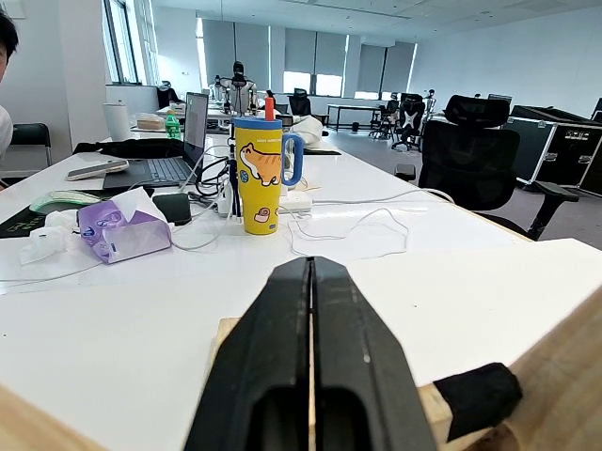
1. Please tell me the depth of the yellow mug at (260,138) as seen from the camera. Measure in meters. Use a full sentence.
In this image, the depth of the yellow mug at (260,138) is roughly 0.479 m.
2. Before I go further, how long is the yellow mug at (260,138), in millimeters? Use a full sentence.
Based on the photo, the length of the yellow mug at (260,138) is estimated at 206 mm.
